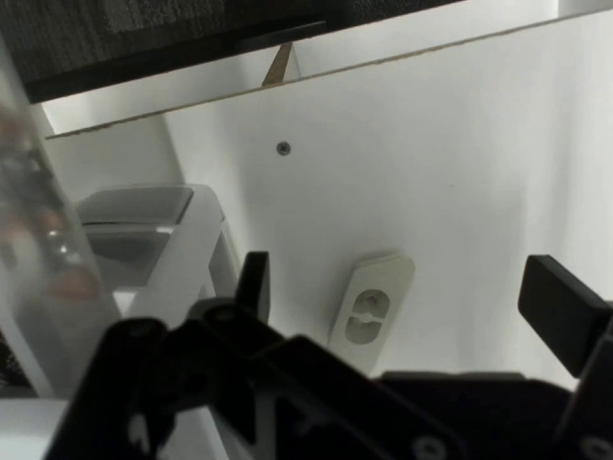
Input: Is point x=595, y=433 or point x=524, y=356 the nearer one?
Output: point x=595, y=433
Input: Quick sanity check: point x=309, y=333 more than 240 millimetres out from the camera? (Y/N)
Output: Y
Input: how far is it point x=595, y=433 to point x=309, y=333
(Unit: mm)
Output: around 252 millimetres
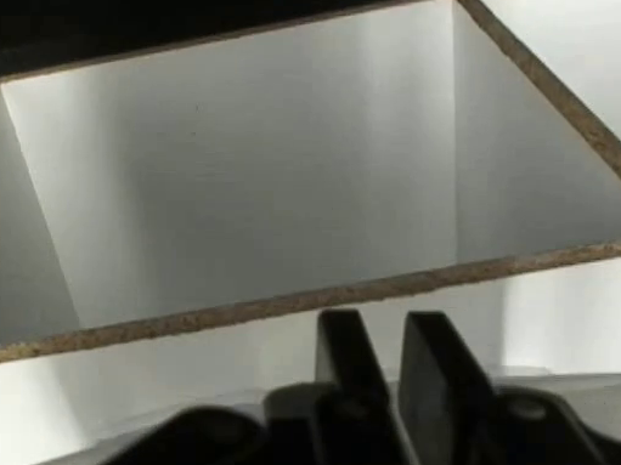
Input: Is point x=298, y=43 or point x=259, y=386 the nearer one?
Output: point x=259, y=386
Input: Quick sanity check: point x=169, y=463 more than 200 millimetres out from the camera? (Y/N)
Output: N
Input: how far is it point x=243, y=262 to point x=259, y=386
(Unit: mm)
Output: around 330 millimetres
